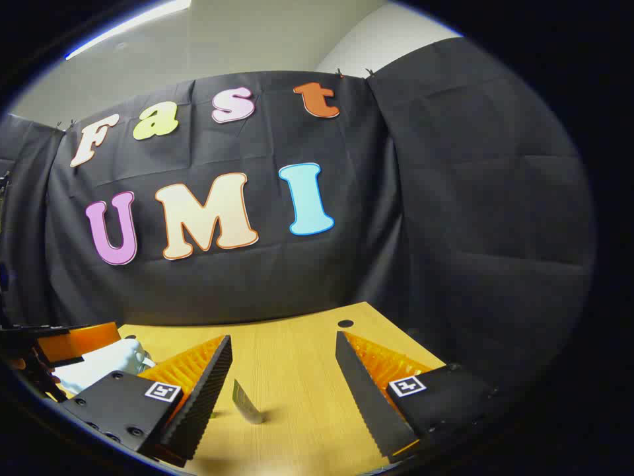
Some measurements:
Operator: Find which of the spot at [380, 205] and the spot at [174, 219] lies farther from the camera.
Robot: spot at [380, 205]
Operator: Camera distance of the spot at [430, 342] in m? Just the number.
Robot: 0.786
Operator: Please give distance of the spot at [380, 205] from the spot at [430, 342]. I need it in m. Just the number.
Robot: 0.757
Operator: If I'm looking through this camera, how far away is the spot at [139, 149] in m? Just the number.
Robot: 0.641
Operator: Q: distance between the spot at [139, 149] and the spot at [441, 280] in m? Just the number.
Robot: 1.481
